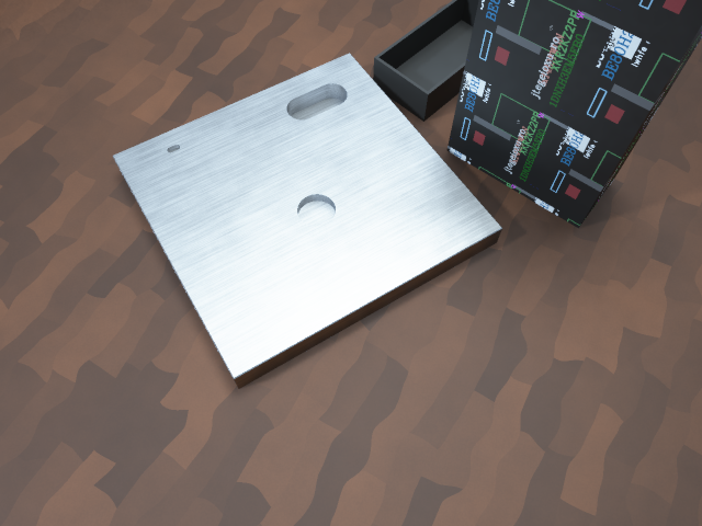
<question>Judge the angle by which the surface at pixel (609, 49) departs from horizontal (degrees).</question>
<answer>roughly 90°</answer>
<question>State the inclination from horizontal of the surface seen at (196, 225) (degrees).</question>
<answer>roughly 0°</answer>
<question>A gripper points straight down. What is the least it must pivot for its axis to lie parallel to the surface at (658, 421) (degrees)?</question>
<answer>roughly 90°</answer>
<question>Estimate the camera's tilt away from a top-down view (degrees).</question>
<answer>roughly 29°</answer>
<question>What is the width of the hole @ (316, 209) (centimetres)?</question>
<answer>roughly 2 cm</answer>
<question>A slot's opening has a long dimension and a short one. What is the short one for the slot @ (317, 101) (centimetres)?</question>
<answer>roughly 2 cm</answer>
